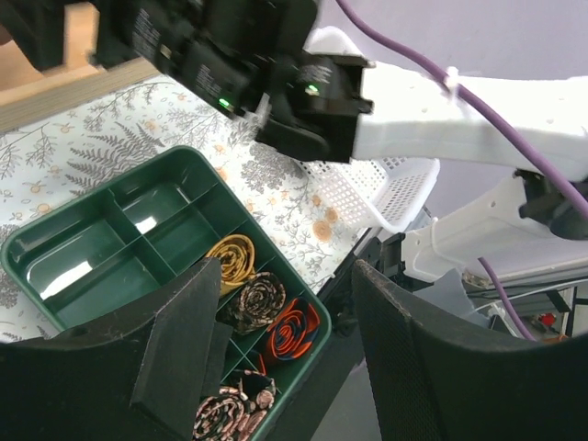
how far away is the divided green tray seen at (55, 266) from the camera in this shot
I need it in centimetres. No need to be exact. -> 39 centimetres
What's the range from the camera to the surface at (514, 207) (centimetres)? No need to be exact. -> 35 centimetres
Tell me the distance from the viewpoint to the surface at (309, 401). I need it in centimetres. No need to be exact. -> 51 centimetres
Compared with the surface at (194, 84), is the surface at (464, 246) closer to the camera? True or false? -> False
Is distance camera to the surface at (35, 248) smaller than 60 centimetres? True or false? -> True
